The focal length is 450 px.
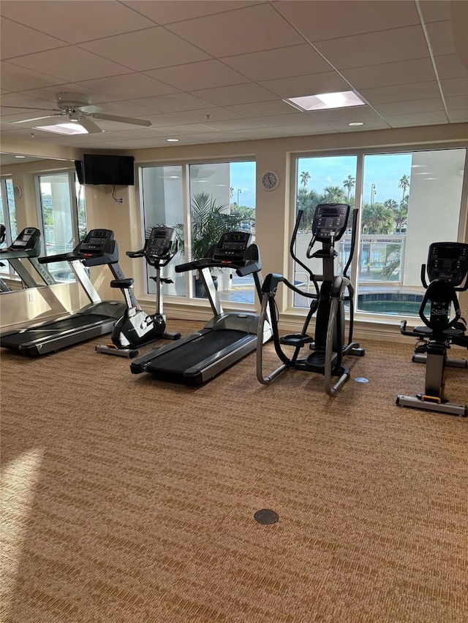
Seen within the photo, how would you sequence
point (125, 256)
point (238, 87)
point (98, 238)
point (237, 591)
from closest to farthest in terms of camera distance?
point (237, 591) → point (238, 87) → point (98, 238) → point (125, 256)

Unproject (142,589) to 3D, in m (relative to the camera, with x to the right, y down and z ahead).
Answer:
(-0.42, 1.27, 2.04)

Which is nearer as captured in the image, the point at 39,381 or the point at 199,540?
the point at 199,540

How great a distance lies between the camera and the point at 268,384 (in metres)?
4.39

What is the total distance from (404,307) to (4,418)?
4.90m

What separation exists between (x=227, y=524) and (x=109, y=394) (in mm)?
2131

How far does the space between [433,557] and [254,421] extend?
1.69 m

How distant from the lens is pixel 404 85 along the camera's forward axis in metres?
3.47

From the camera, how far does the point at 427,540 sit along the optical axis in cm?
232

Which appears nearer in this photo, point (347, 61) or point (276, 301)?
point (347, 61)

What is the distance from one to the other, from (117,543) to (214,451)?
3.34 feet

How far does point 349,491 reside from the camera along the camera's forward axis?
8.96ft

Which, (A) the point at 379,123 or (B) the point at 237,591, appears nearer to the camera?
(B) the point at 237,591

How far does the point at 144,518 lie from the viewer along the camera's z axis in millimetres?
2520

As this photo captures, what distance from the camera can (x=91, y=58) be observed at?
288 centimetres

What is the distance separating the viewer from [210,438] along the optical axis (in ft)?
11.1

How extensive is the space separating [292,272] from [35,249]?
3.75m

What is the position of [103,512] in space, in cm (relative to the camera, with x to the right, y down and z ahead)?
(-75, 116, 257)

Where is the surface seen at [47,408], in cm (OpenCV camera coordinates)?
(-163, 85, 391)

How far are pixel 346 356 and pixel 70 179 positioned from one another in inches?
197

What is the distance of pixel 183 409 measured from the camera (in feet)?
12.7

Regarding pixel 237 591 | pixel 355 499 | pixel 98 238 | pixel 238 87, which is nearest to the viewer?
pixel 237 591

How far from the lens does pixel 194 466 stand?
3021 millimetres
